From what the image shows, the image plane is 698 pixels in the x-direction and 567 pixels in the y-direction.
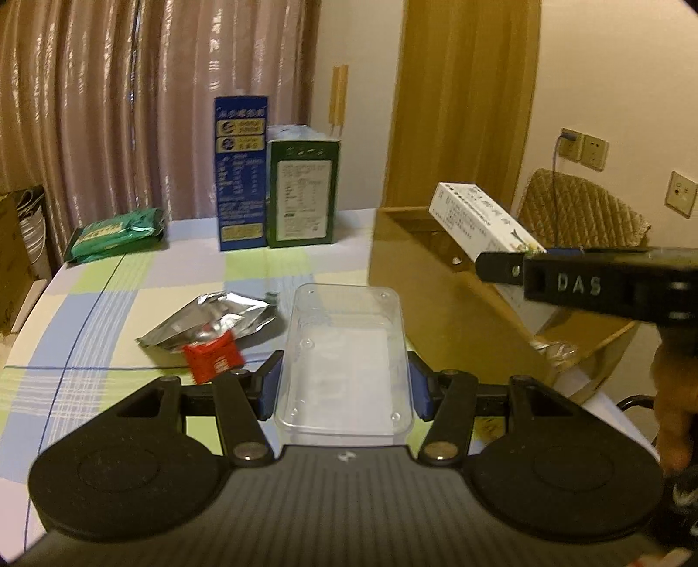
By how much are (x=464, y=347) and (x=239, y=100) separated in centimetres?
47.4

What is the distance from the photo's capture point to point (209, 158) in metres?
1.325

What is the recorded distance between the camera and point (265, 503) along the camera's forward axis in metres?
0.045

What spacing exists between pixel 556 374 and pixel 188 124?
1.543 metres

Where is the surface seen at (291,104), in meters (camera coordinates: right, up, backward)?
(-0.250, 0.780, -1.298)

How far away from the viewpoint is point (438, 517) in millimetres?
42

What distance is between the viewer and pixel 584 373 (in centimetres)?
22.7

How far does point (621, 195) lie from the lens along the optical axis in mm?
610

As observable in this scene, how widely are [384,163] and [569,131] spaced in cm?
58.3

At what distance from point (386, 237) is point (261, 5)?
1367 millimetres

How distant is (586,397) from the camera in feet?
0.961

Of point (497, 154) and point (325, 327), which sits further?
point (497, 154)

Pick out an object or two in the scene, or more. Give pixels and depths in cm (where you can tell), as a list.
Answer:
- wicker chair [580,213]: 70.1 cm
- green packet [115,233]: 49.9 cm
- silver foil bag [210,320]: 35.6 cm
- clear plastic box [345,348]
- red sachet [213,362]: 32.2 cm
- green carton [302,192]: 55.7 cm

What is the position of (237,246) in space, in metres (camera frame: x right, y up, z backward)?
(-0.203, 0.059, -0.574)

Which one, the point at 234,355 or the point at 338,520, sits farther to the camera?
the point at 234,355

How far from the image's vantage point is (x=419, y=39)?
623mm

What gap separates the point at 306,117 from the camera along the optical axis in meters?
1.378

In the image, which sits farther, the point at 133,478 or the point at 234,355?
the point at 234,355
